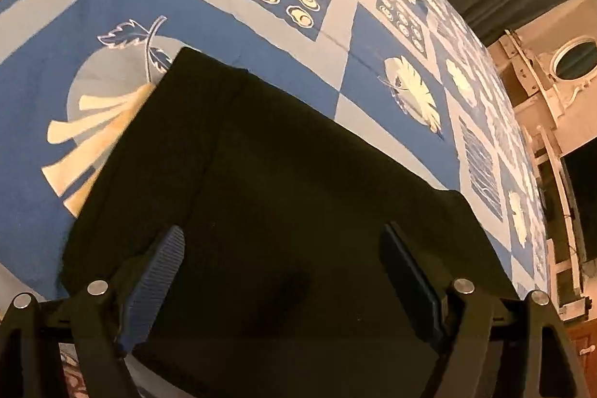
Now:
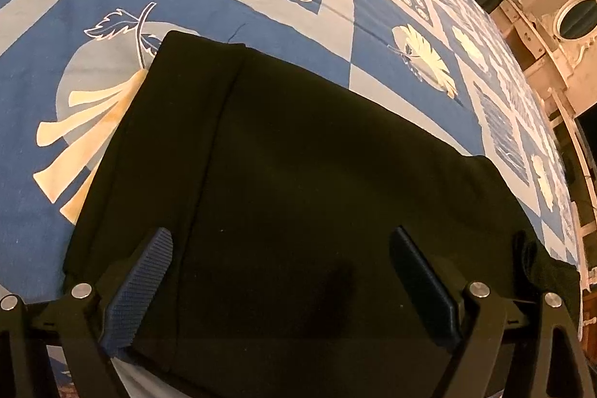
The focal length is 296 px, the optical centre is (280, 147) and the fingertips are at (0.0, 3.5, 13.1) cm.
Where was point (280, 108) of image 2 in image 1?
[269, 133]
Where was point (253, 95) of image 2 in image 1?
[246, 119]
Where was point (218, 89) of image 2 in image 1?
[216, 110]
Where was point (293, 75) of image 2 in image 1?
[284, 101]
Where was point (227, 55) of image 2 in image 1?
[230, 78]
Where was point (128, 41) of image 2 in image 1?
[138, 53]
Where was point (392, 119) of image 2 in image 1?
[371, 151]
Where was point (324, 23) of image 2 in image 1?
[320, 51]
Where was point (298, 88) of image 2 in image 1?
[287, 115]
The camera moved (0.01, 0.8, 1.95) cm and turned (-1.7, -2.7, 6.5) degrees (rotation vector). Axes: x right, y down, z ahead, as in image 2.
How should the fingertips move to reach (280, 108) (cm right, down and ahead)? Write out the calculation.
Match in image 1: (269, 133)
Lens distortion: small
Corrected for the turn = (269, 133) rotated by (1.7, 2.7, -6.5) degrees = (281, 125)
Parallax in y = 125 - 108 = 17 px
Pixels from centre = 125 - 147 = -22 px
Depth = (focal length * move down - pixels from centre * move ahead) / parallax = (296 * 0.8 - (-22) * 1.95) / 17 = (236.8 - (-42.9)) / 17 = 279.7 / 17 = 16.5 cm
Right of the camera = (x - centre x) * depth / focal length = (280 - 280) * 16.5 / 296 = 0.0 cm
Down from the camera = (y - centre y) * depth / focal length = (108 - 147) * 16.5 / 296 = -2.2 cm
Offset = (right, down, depth) - fingertips = (0.0, -2.2, 16.5) - (0.0, 3.5, 13.1) = (0.0, -5.7, 3.4) cm
If I closed now, would that point be between the fingertips? no
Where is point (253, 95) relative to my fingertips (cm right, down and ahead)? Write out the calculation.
Match in image 1: (246, 119)
Lens distortion: small
Corrected for the turn = (246, 119) rotated by (1.7, 2.7, -6.5) degrees = (257, 114)
Parallax in y = 114 - 95 = 19 px
Pixels from centre = 114 - 147 = -33 px
Depth = (focal length * move down - pixels from centre * move ahead) / parallax = (296 * 0.8 - (-33) * 1.95) / 19 = (236.8 - (-64.35)) / 19 = 301.15 / 19 = 15.8 cm
Right of the camera = (x - centre x) * depth / focal length = (253 - 280) * 15.8 / 296 = -1.4 cm
Down from the camera = (y - centre y) * depth / focal length = (95 - 147) * 15.8 / 296 = -2.8 cm
Offset = (right, down, depth) - fingertips = (-1.4, -2.8, 15.8) - (0.0, 3.5, 13.1) = (-1.4, -6.3, 2.7) cm
If I closed now, would that point be between the fingertips? no
